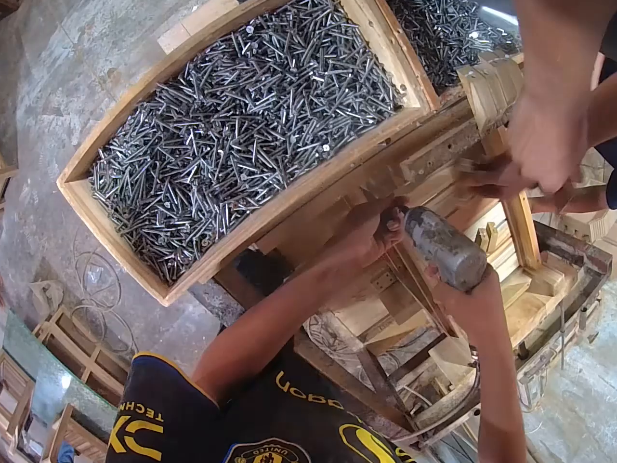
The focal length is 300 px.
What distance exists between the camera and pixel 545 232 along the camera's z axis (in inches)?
34.55

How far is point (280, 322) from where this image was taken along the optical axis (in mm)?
330

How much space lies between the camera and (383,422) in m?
0.545

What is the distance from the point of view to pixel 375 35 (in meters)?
0.250

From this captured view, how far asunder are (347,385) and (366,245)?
40.9cm

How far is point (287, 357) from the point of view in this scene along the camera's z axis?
389mm

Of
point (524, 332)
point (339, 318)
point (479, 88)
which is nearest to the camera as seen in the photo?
point (479, 88)

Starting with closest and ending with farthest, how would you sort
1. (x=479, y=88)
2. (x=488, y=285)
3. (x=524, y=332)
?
(x=479, y=88) < (x=488, y=285) < (x=524, y=332)

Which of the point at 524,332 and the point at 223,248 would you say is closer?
the point at 223,248

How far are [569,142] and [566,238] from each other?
3.129 ft

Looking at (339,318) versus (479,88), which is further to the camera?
(339,318)

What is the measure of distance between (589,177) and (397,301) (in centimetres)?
258.5

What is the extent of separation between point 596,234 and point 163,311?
311.3cm

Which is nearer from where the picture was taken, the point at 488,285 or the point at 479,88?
the point at 479,88

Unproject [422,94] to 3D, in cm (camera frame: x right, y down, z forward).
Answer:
(11.2, -14.4, 26.8)

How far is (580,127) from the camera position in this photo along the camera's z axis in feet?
0.480

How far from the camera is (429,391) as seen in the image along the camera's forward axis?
78.09 inches

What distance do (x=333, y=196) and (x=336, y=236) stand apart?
0.064 m

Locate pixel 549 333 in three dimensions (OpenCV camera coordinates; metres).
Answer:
(0.720, 0.311, 0.641)

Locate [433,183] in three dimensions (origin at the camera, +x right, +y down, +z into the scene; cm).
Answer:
(22.2, -8.8, 49.3)

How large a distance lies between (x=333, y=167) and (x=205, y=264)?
0.162m

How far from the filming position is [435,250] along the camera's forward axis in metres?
0.291

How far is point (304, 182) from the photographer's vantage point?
290 millimetres
